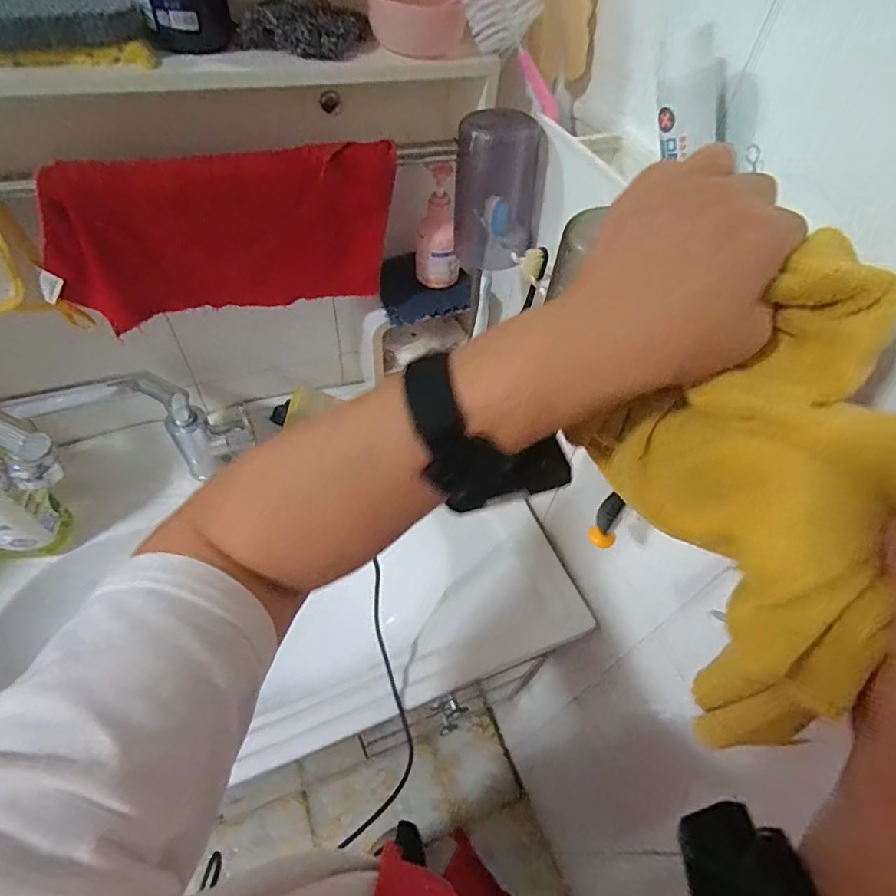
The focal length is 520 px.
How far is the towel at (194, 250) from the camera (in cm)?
50.2
